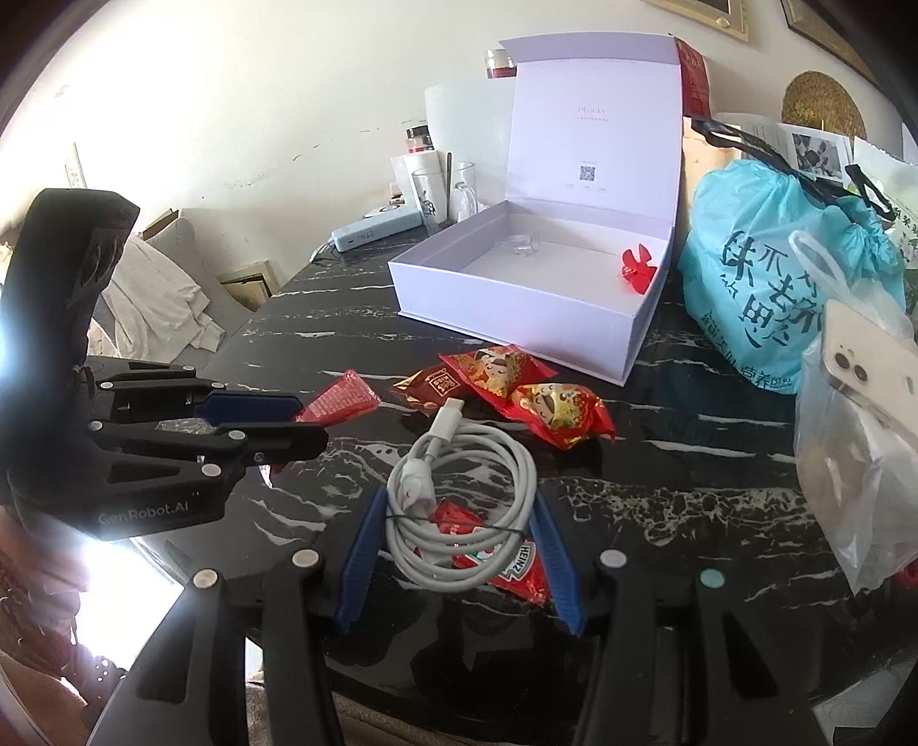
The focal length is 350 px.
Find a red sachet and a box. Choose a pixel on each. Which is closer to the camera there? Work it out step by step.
Red sachet: pixel (562, 412), depth: about 19.2 cm
Box: pixel (594, 162), depth: about 32.7 cm
Comparison: 19.2 < 32.7
Closer: red sachet
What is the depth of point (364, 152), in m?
0.636
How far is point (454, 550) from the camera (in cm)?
10.1
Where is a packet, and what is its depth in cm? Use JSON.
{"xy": [492, 371], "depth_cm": 22.8}
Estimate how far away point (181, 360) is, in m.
0.767
